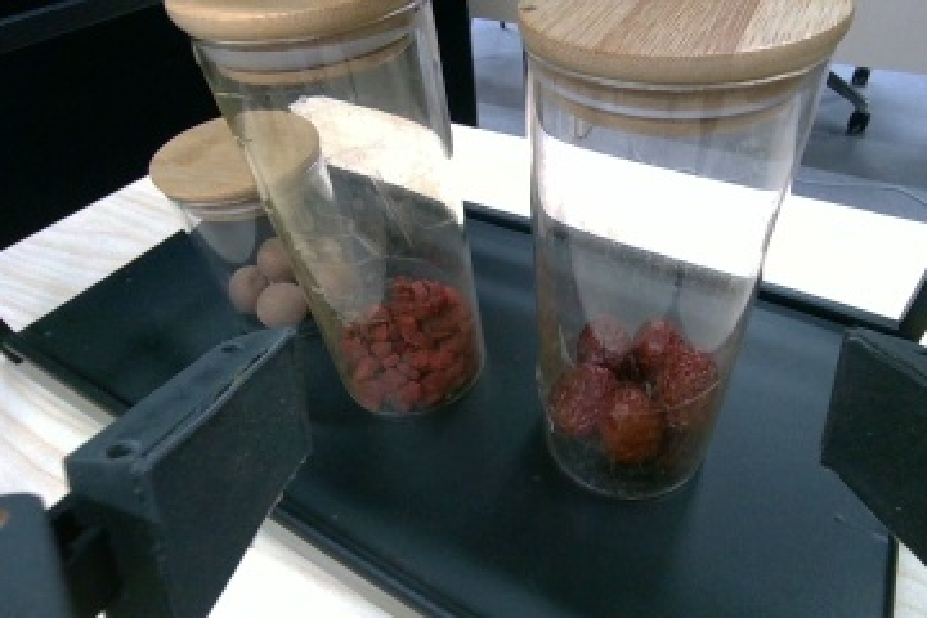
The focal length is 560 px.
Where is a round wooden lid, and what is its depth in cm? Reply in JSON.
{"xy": [663, 42], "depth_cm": 9.9}
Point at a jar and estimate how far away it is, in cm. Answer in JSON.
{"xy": [325, 60], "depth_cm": 13.6}
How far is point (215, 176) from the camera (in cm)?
22.1
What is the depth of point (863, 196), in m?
1.509
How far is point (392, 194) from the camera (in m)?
0.169
